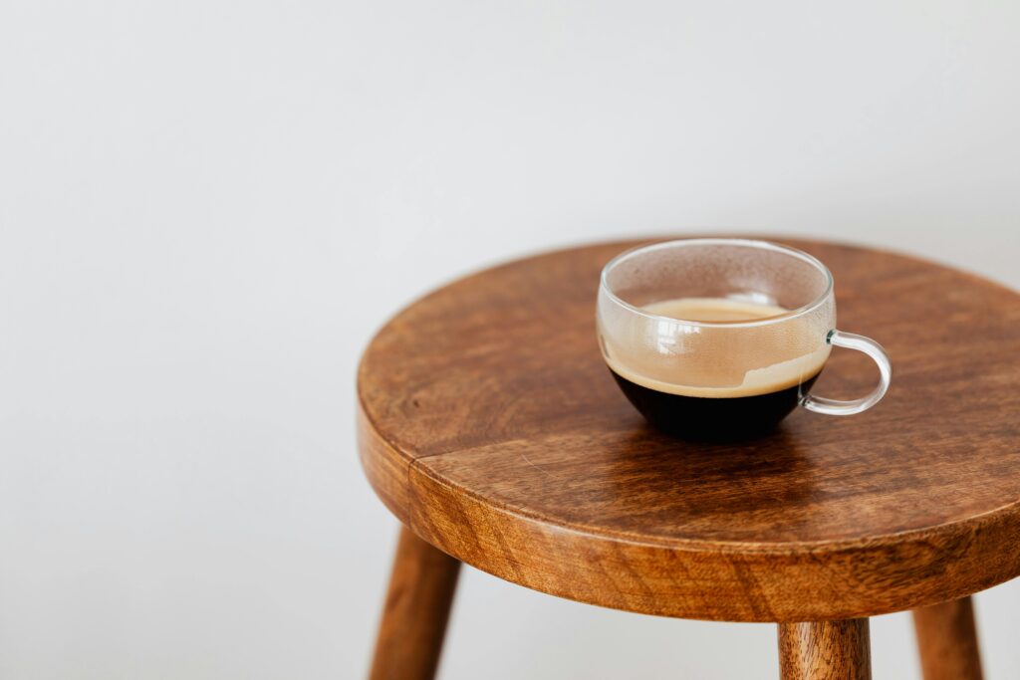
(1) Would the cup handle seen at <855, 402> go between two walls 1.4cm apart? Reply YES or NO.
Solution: NO
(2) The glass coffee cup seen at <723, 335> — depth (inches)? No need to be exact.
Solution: 25in
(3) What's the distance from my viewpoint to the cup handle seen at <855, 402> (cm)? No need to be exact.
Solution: 67cm
